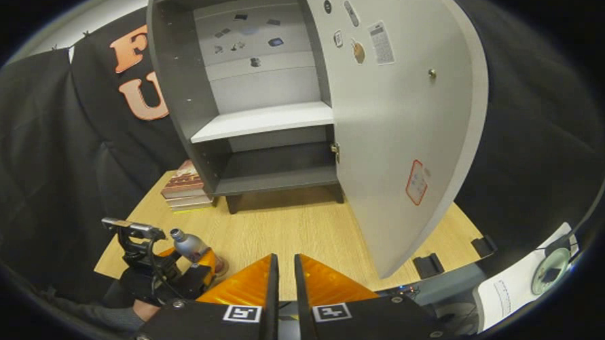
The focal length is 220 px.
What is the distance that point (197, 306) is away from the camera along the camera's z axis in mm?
61

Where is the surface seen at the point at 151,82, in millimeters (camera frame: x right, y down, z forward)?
(-583, -403, 632)

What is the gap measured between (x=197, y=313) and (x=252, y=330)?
0.023 meters

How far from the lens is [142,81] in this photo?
2.020ft

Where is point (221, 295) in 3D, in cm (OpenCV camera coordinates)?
(-3.6, 6.6, 7.9)

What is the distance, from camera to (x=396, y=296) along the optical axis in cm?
7.0

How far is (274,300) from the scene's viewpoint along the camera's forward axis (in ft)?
0.260

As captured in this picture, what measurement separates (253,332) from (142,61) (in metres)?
0.966

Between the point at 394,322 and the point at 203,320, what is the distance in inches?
2.72

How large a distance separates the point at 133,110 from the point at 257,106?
54.2cm

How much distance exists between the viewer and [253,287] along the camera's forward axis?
0.297 ft

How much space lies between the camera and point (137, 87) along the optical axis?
62.0 centimetres

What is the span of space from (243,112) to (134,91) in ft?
1.654

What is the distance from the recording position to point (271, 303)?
0.252 ft

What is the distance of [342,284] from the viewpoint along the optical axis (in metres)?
0.095

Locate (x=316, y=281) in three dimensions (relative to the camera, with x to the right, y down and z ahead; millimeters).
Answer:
(9, 67, 101)

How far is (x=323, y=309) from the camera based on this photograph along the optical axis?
6.6 centimetres
